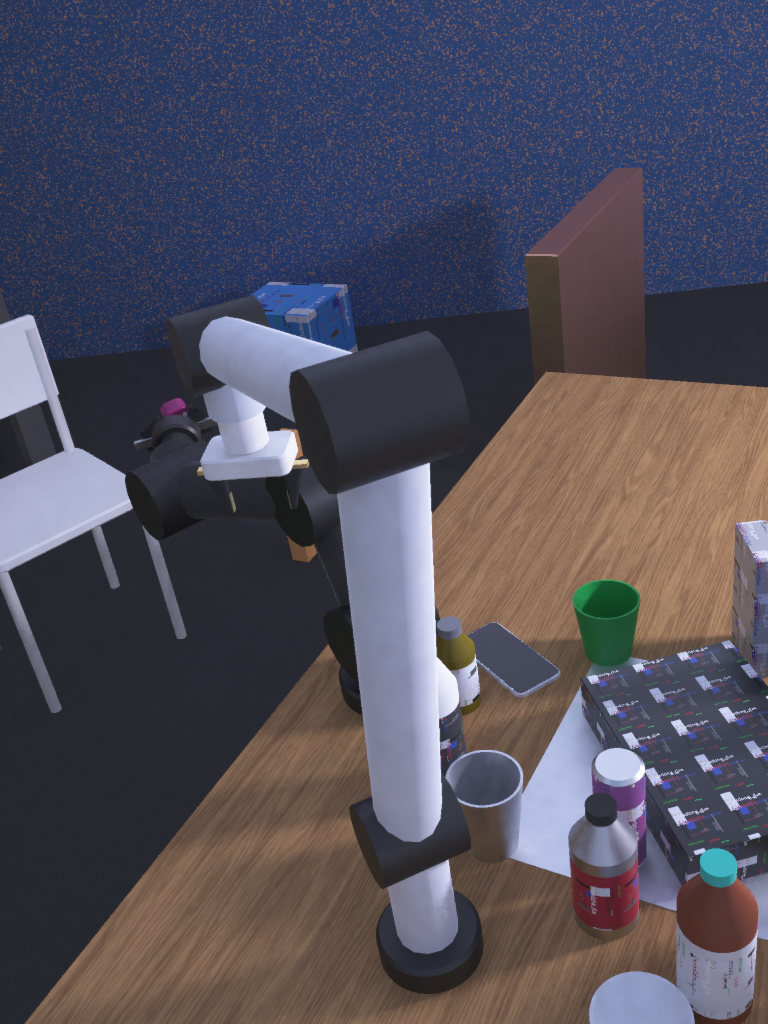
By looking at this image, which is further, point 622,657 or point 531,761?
point 622,657

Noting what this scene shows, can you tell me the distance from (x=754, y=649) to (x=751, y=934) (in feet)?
1.563

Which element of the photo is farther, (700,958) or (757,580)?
(757,580)

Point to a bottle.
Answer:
(459,661)

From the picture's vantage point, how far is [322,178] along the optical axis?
435.0cm

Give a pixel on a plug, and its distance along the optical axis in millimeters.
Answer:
[174, 408], 1635 millimeters

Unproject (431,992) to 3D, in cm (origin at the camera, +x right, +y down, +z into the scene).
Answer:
(4.6, 46.5, 102.7)

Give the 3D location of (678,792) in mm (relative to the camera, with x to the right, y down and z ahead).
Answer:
(312, 298, 1126)

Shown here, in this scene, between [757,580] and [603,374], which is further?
[603,374]

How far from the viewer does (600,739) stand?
1275mm

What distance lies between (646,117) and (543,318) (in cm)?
175.2

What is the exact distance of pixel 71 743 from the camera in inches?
101.74

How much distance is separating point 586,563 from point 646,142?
3.096m

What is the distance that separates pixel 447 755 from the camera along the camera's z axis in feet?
3.964

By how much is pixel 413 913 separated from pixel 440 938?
47 mm

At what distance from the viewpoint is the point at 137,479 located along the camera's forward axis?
143.5 cm

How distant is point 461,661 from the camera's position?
1316 millimetres

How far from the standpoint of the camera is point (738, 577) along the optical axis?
134.3cm

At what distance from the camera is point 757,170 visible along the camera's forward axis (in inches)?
166.15
